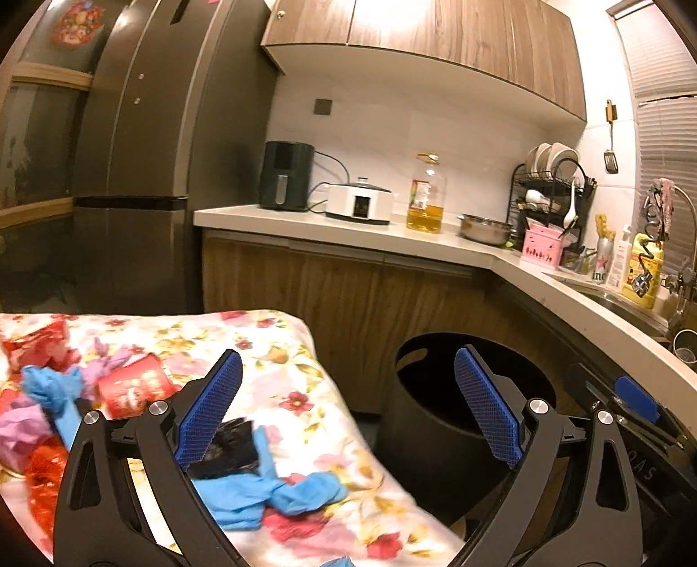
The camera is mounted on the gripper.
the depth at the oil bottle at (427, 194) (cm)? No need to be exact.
~106 cm
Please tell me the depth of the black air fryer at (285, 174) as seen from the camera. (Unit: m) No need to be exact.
~1.04 m
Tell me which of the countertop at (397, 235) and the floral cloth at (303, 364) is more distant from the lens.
the countertop
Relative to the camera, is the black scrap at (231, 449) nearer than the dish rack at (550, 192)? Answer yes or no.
yes
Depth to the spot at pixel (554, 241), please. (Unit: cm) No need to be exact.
~72 cm
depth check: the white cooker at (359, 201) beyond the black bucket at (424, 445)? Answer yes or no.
yes
